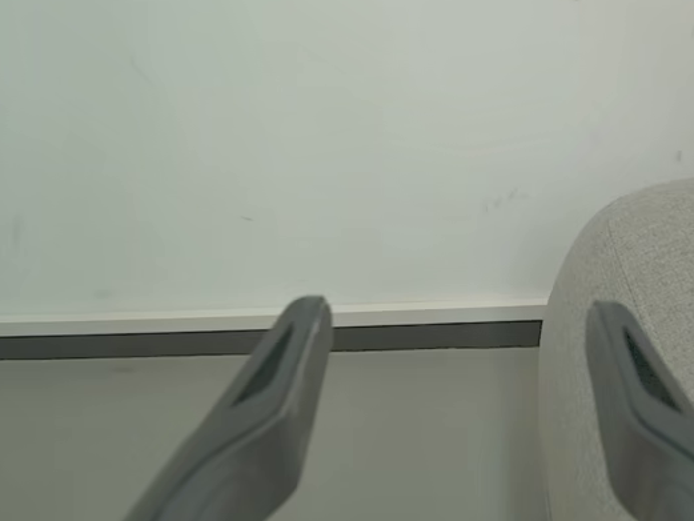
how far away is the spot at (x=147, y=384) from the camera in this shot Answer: 86.9 centimeters
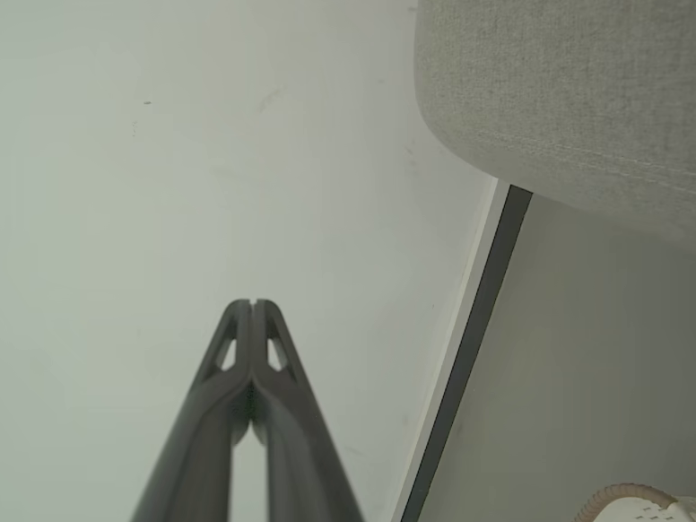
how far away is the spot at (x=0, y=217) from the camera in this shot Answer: 55.6 centimeters
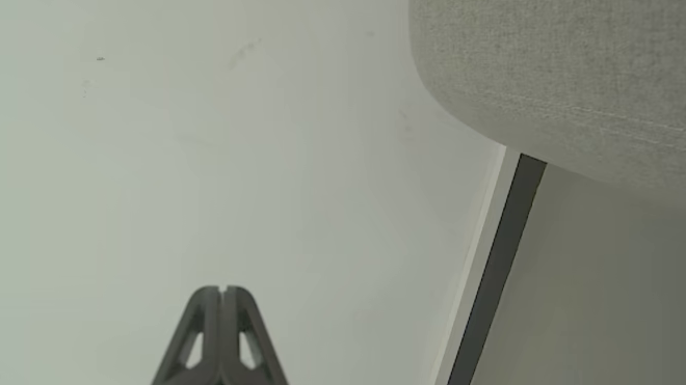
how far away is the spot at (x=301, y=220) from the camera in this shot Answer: 69.3 centimeters
